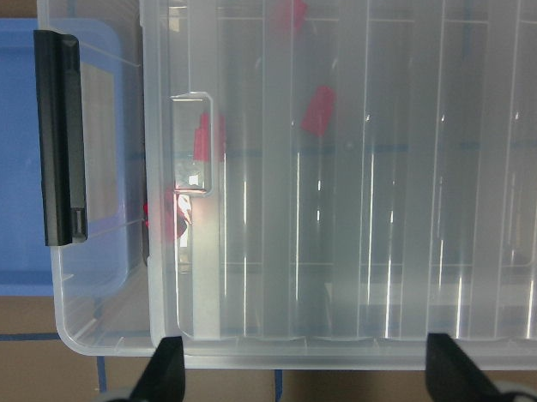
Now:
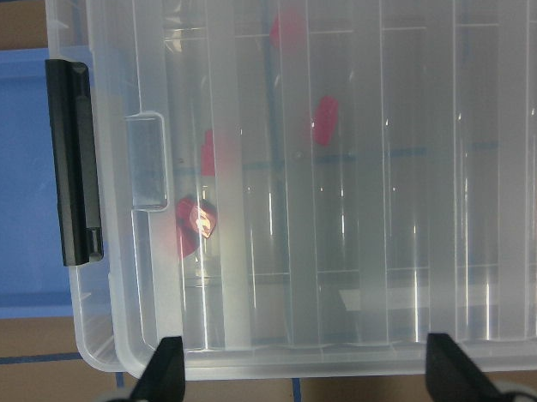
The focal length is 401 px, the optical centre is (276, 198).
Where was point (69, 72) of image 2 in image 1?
[59, 45]
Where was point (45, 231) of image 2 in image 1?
[30, 208]
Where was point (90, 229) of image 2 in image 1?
[75, 209]
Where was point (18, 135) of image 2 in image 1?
[4, 107]
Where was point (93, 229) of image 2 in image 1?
[78, 209]
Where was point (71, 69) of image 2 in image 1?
[61, 41]
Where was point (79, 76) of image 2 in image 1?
[69, 50]
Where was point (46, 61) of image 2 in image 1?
[35, 31]
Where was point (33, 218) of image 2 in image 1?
[17, 194]
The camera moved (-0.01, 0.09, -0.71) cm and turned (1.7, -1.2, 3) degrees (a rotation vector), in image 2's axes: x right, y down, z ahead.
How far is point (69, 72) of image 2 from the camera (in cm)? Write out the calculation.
In image 1: (59, 45)
Lens distortion: small
Corrected for the turn = (59, 45) rotated by (-1.7, 1.2, -3) degrees = (65, 71)
Shift in x = 65 − 69 = -4 px, too small to triangulate
Depth ≈ 32.8 cm
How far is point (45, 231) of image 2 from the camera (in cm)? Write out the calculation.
In image 1: (30, 208)
Lens distortion: small
Corrected for the turn = (30, 208) rotated by (-1.7, 1.2, -3) degrees = (42, 232)
Shift in x = 42 − 45 = -3 px, too small to triangulate
Depth ≈ 51.2 cm
